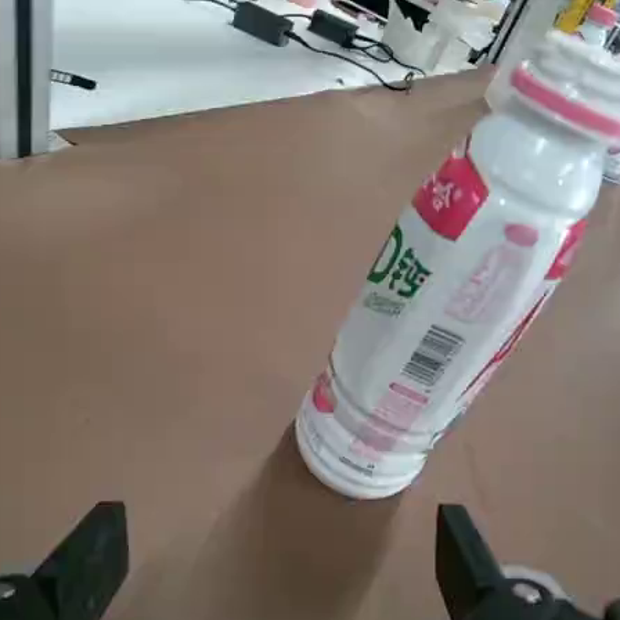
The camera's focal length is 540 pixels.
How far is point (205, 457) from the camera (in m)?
0.244
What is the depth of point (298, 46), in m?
0.856
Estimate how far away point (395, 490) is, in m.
0.250
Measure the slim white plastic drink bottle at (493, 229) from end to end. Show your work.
Physical size ~ 19.3 cm
Edge pixels: (319, 479), (614, 57)
Apparent size = sqrt((614 - 319)**2 + (479 - 57)**2) = 515 px
